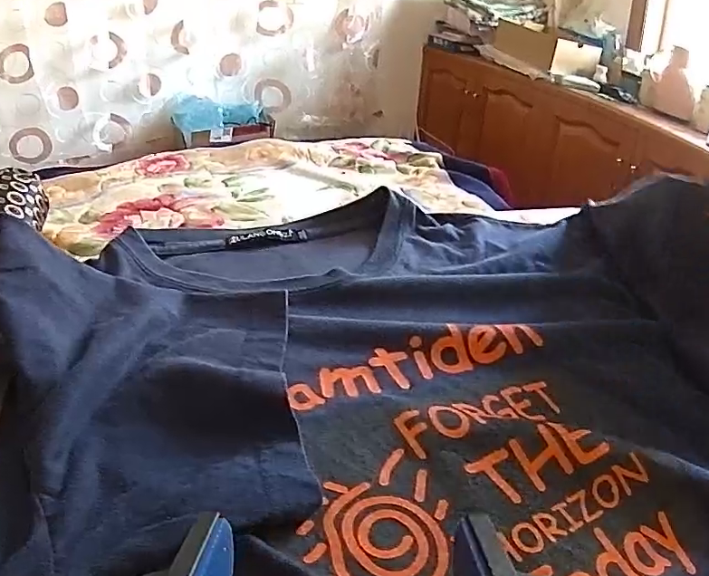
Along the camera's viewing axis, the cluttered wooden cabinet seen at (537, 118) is 1.7 meters out.
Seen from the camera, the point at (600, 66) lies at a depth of 1.7 meters.
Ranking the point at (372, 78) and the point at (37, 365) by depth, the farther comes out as the point at (372, 78).
